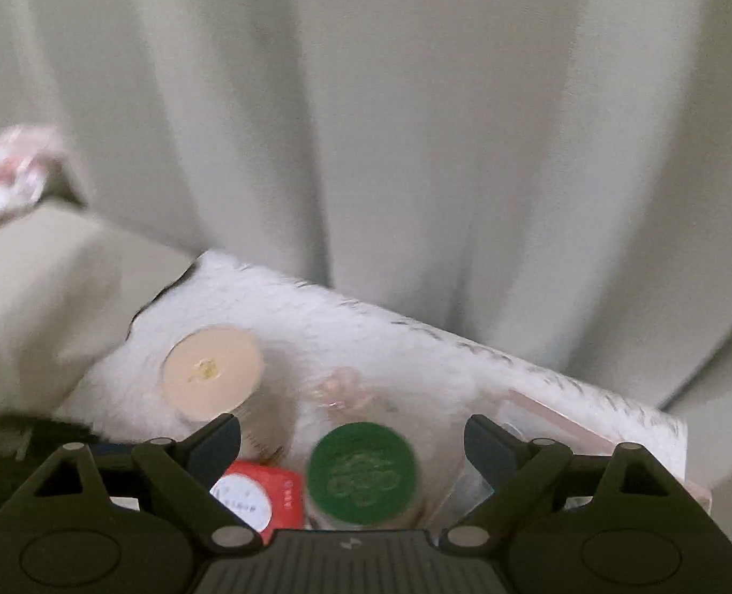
Tell me which of the point at <424, 548> and the point at <451, 198> sits nearer to the lens. Return JSON.
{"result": "point at <424, 548>"}

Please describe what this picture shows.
Two black gripper fingers reach toward several small containers resting on a white fluffy surface in front of a pale grey curtain.

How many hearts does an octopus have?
An octopus has three hearts.

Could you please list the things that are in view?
In view are a black gripper, a jar with a green lid, a container with a beige lid, a red item with a white label, a clear container with pinkish edges, a white fluffy cover and a grey curtain.

If you measured straight from the point at <522, 214> to the cloth seen at <399, 349> with a ruler, what would you get in centimeters? Return JSON.
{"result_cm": 16.9}

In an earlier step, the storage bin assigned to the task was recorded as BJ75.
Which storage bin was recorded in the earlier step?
The storage bin recorded was BJ75.

The point at <352, 56> further away than the cloth seen at <399, 349>? Return JSON.
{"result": false}

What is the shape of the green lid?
Round, like a disc.

